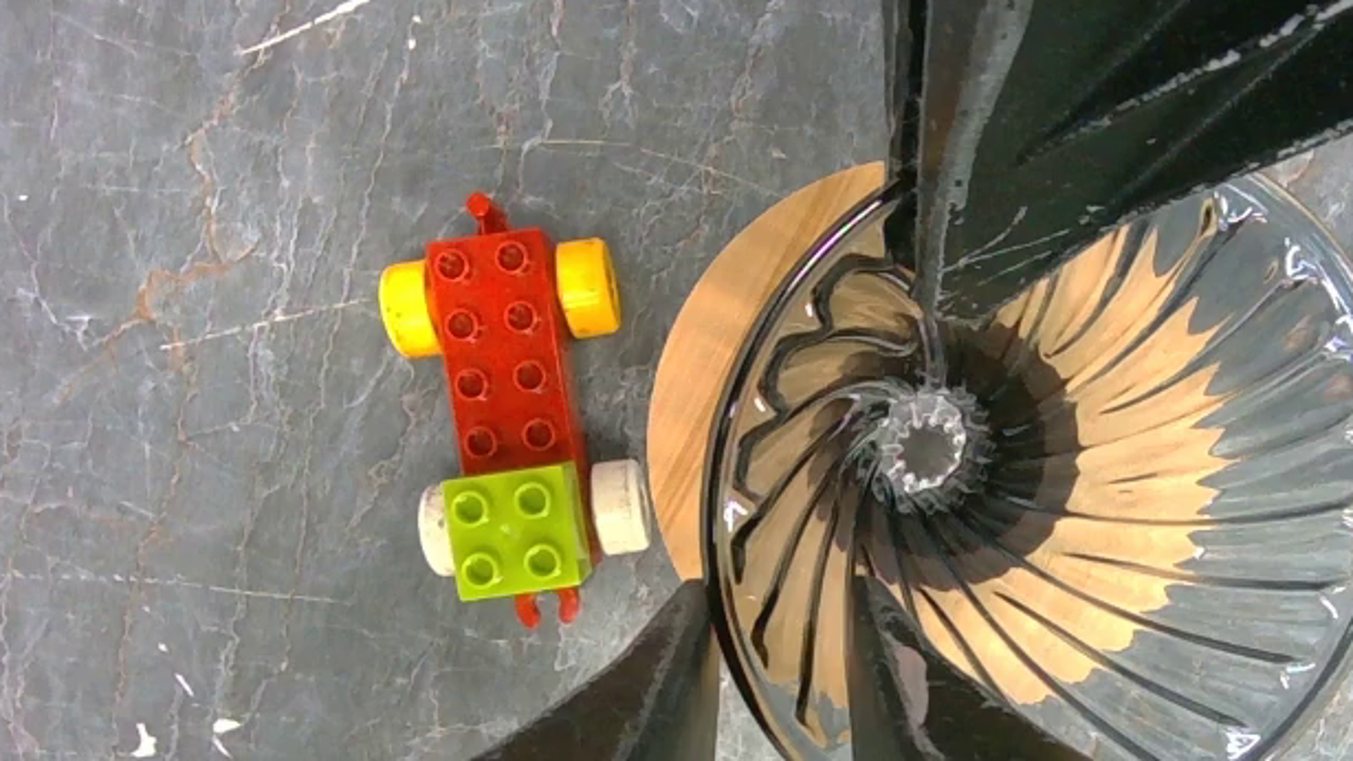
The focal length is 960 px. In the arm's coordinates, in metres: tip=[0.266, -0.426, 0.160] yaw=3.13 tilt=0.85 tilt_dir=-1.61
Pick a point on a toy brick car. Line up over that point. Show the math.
Toy brick car: at (485, 304)
Spot straight below the gripper: (781, 599)
Gap right in the image ≈ -0.078 m
Gap up in the image ≈ 0.064 m
Image right, in the arm's axes = (cos(yaw), sin(yaw)) = (cos(3.13), sin(3.13)) = (-1.000, 0.012)
Image up, in the arm's axes = (-sin(yaw), cos(yaw)) = (-0.012, -1.000)
Move = gap right × image right + gap up × image up = -0.078 × (-1.000, 0.012) + 0.064 × (-0.012, -1.000) = (0.077, -0.065) m
Target = tip + move = (0.266, -0.426) + (0.077, -0.065) = (0.343, -0.491) m
Distance to move = √(0.077² + (-0.065)²) = 0.101 m
Lined up already (within 0.02 m)? 0.101 ≥ 0.02, so no
